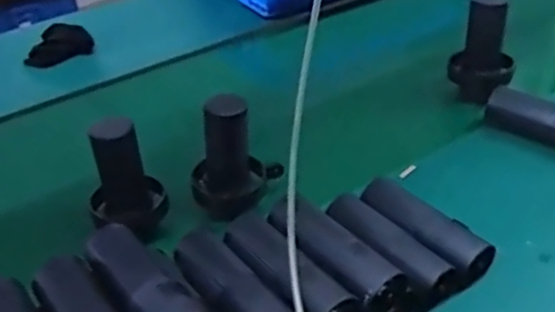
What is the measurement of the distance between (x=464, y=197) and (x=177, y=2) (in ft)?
2.74

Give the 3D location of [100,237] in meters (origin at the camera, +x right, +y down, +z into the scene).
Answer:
(-0.177, 0.082, 0.637)

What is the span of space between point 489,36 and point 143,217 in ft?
2.02

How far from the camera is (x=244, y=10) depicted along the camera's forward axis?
1.49 meters

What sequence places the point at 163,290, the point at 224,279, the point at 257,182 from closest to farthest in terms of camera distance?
the point at 163,290 < the point at 224,279 < the point at 257,182

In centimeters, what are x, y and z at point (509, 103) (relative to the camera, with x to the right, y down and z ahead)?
(32.9, -7.5, 95.3)

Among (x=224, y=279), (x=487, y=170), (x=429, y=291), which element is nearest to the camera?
(x=224, y=279)

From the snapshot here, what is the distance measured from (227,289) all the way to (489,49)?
25.36 inches

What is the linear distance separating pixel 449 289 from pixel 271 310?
0.23 meters

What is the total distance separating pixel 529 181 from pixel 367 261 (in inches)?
14.61

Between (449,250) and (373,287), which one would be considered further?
(449,250)

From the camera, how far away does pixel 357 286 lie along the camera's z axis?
63.5cm

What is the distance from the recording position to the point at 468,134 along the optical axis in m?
1.00

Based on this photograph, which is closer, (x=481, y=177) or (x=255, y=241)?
(x=255, y=241)

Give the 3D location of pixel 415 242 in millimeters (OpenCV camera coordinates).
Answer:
(157, 100, 756)

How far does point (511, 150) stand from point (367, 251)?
399mm

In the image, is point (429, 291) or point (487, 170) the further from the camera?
point (487, 170)

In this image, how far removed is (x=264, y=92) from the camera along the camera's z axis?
112.6 centimetres

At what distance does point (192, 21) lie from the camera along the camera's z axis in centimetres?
141.8

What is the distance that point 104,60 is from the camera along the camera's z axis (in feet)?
4.17

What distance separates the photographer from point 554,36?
1962mm

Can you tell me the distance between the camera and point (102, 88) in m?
1.19

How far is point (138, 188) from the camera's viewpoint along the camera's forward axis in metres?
0.83
